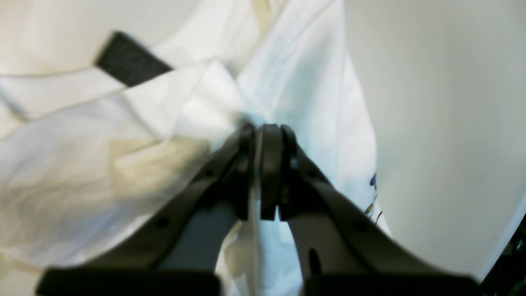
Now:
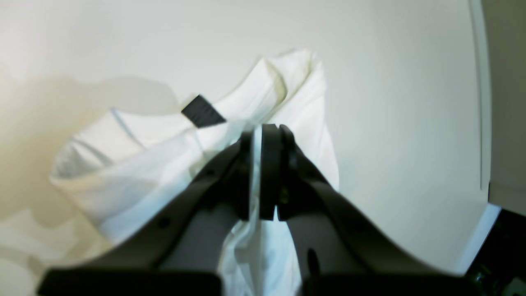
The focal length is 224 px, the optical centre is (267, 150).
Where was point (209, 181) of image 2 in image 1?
on the gripper
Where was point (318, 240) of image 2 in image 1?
on the gripper
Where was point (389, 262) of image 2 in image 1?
on the gripper
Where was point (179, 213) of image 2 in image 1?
on the gripper
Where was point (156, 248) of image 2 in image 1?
on the gripper
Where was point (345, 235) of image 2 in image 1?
on the gripper
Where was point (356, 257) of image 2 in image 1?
on the gripper
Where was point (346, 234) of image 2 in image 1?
on the gripper
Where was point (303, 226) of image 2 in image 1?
on the gripper
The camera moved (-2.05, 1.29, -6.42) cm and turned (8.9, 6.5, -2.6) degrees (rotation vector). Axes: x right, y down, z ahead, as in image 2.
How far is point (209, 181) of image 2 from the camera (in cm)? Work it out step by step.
In image 1: it moves with the camera, so can't triangulate
Depth ~ 8.2 cm
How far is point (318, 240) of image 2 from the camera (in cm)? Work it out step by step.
In image 1: it moves with the camera, so can't triangulate
Depth ~ 7.4 cm
